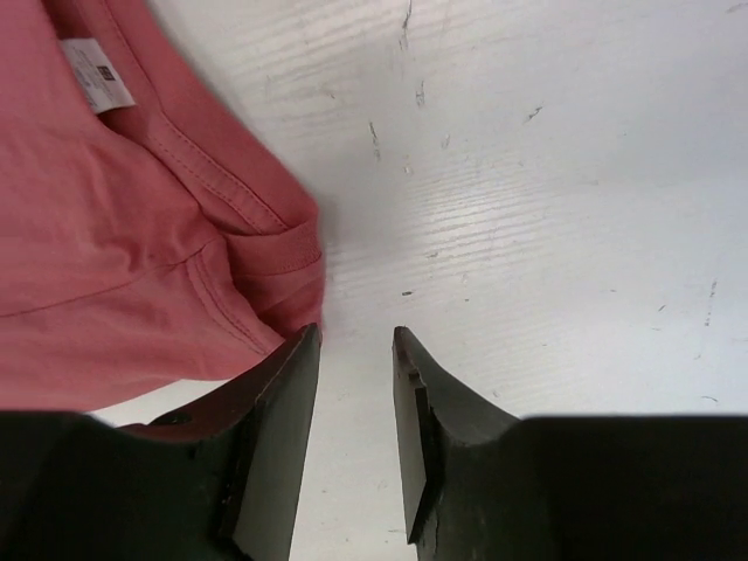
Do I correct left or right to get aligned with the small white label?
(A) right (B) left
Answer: (B) left
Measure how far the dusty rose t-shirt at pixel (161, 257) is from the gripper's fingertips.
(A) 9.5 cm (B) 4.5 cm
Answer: (A) 9.5 cm
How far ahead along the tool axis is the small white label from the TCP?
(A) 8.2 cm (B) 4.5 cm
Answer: (A) 8.2 cm
